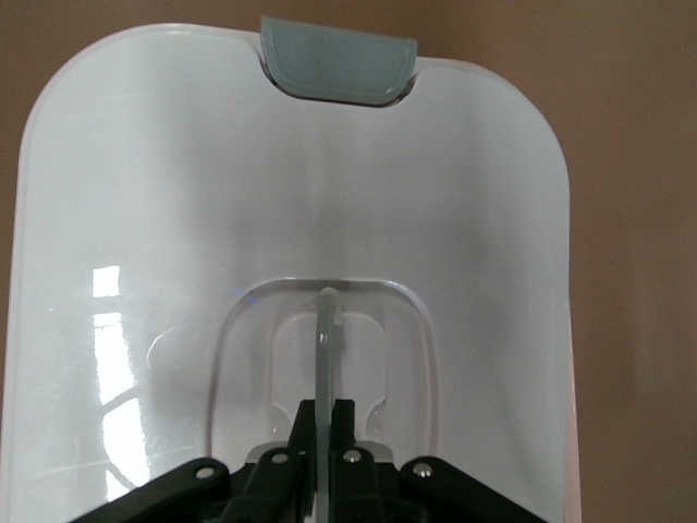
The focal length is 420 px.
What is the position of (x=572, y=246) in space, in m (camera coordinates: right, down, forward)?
(0.204, -0.018, 0.389)

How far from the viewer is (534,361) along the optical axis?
8.44 inches

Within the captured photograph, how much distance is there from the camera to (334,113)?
0.653ft

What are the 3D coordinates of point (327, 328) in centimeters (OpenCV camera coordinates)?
(-1.0, 2.6, 17.5)

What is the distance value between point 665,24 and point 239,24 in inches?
16.38

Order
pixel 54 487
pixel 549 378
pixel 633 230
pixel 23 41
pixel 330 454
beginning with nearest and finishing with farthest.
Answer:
pixel 330 454 < pixel 54 487 < pixel 549 378 < pixel 23 41 < pixel 633 230

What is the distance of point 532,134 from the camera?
0.677 ft

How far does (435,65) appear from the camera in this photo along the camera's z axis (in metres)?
0.199

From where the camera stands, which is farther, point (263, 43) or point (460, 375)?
point (460, 375)

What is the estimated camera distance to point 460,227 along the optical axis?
21.7 cm

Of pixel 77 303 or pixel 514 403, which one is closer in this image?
pixel 77 303

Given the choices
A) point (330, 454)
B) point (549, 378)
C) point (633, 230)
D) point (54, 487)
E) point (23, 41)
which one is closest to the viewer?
point (330, 454)

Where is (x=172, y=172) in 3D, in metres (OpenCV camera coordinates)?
(-0.081, -0.042, 0.190)

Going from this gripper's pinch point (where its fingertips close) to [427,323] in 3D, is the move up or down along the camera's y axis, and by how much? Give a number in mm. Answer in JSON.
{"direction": "up", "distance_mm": 33}

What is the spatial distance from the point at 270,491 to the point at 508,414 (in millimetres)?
154

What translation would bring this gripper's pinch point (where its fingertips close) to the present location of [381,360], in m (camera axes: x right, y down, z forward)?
(0.026, -0.014, 0.052)

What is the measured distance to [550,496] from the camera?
20.6 centimetres

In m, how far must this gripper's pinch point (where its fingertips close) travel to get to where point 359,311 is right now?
0.066

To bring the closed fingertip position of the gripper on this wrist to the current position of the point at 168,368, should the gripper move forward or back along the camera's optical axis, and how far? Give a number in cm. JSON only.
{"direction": "forward", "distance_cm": 2.6}

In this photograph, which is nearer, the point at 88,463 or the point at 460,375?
the point at 88,463

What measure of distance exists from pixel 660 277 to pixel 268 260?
408 millimetres

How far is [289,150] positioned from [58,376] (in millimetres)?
138

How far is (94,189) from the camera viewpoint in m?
0.178

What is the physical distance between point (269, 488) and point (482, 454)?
0.148 meters

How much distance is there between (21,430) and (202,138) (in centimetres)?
13.9

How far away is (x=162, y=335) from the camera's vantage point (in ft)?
0.624

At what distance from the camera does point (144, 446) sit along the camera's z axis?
7.13 inches
